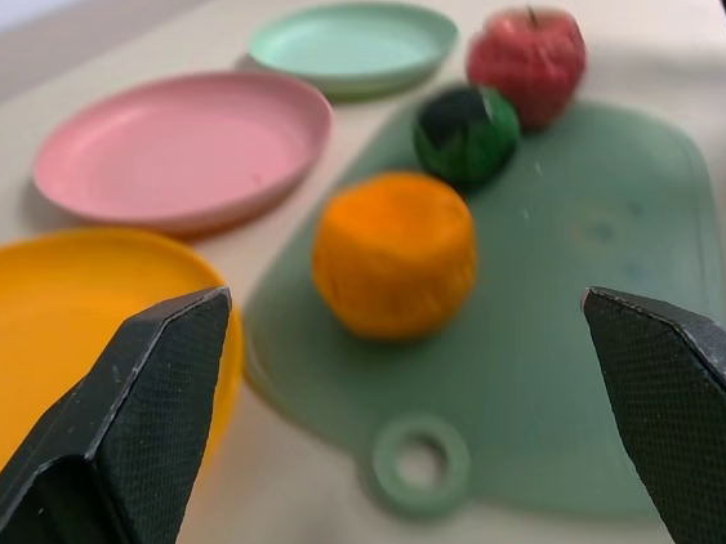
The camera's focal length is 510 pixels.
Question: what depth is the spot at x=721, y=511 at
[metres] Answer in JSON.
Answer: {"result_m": 0.066}

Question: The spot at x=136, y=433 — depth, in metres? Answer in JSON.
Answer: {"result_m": 0.064}

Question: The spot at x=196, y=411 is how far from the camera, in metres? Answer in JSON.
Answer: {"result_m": 0.083}

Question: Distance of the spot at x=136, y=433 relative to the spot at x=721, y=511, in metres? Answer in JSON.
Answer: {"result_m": 0.075}

